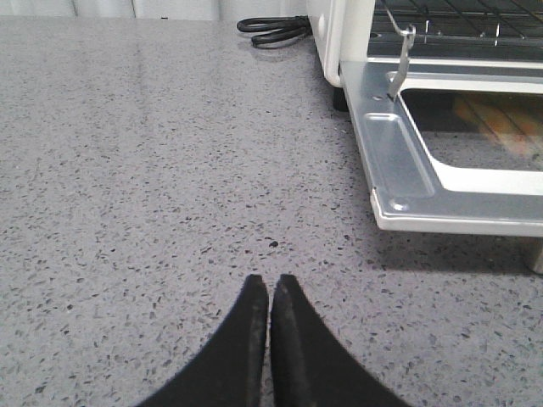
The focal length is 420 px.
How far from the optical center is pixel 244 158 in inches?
10.35

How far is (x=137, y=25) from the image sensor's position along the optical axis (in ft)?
1.698

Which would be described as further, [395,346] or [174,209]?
[174,209]

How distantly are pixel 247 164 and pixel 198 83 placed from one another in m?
0.144

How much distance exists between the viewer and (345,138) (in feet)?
0.937

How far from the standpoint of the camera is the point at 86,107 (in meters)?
0.323

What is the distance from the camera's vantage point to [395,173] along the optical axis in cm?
17.5

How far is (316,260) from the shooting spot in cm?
18.8

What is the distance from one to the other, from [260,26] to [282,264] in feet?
1.212

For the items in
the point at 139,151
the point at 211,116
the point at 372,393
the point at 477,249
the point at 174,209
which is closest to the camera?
the point at 372,393

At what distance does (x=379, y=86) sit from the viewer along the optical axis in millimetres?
257

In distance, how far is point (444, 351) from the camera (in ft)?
0.496

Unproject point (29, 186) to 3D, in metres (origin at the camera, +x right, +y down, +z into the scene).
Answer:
(-0.136, 0.000, 0.236)

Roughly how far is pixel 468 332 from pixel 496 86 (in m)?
0.179

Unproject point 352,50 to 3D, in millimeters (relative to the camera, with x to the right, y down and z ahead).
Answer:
(54, -92, 284)

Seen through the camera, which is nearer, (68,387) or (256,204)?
(68,387)

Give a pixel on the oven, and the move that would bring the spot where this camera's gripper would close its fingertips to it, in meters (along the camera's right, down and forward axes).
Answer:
[441,182], offset (0.069, -0.035, 0.054)

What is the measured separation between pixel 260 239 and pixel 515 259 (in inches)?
4.54
